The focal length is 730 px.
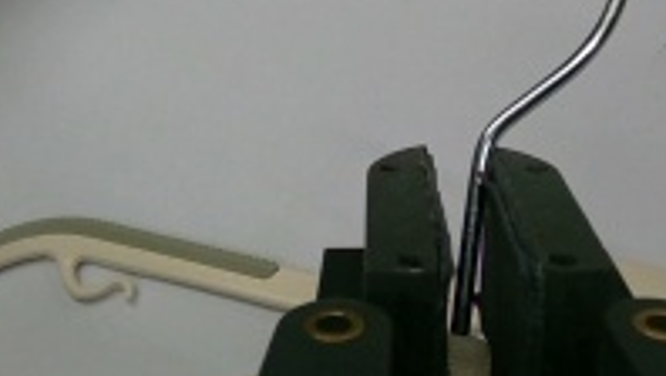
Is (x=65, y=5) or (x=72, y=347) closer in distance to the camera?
(x=72, y=347)

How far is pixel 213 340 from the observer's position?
19.8 cm

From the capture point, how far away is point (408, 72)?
22.4 centimetres

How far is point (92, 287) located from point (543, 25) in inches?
6.11

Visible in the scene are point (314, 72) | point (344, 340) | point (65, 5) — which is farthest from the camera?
point (65, 5)

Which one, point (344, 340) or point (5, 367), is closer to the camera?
point (344, 340)

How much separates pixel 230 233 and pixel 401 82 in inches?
2.70

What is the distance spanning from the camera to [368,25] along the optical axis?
0.241m

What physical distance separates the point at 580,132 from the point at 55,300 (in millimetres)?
159

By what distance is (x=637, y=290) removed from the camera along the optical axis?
164 mm

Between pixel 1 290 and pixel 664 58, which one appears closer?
pixel 664 58

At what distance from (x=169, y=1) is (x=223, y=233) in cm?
11.0

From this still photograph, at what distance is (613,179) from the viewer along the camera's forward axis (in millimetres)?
183

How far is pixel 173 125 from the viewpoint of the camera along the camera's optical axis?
245 mm

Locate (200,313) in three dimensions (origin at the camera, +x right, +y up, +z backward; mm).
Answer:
(-36, -34, -204)

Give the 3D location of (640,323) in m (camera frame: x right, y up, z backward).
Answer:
(0.031, -0.014, -0.072)

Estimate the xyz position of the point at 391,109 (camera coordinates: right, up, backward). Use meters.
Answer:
(0.018, 0.024, -0.219)

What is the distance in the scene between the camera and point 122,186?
0.781 feet

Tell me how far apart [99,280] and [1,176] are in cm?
6.5

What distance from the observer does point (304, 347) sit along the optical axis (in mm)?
70

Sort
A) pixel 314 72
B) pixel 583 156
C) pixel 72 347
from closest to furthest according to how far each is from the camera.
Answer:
pixel 583 156 < pixel 72 347 < pixel 314 72

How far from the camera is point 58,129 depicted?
10.30 inches

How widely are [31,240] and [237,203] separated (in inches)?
2.71
